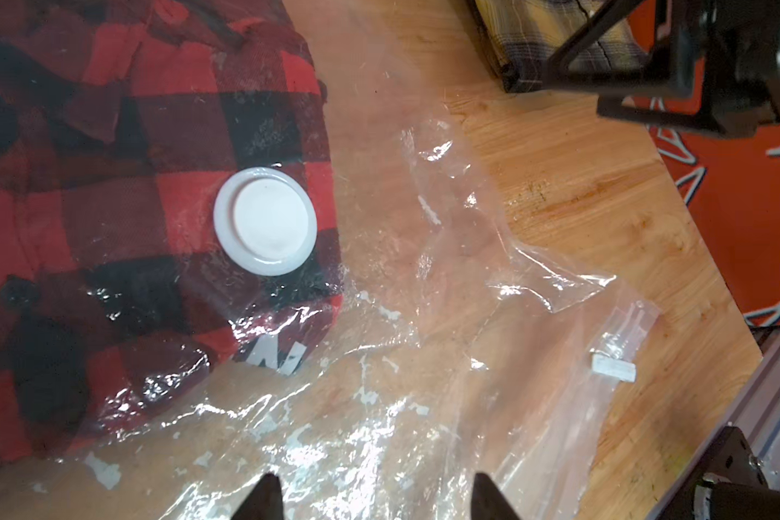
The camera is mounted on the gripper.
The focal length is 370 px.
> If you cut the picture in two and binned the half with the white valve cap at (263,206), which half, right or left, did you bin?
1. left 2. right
1.
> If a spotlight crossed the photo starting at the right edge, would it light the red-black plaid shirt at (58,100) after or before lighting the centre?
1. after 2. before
1.
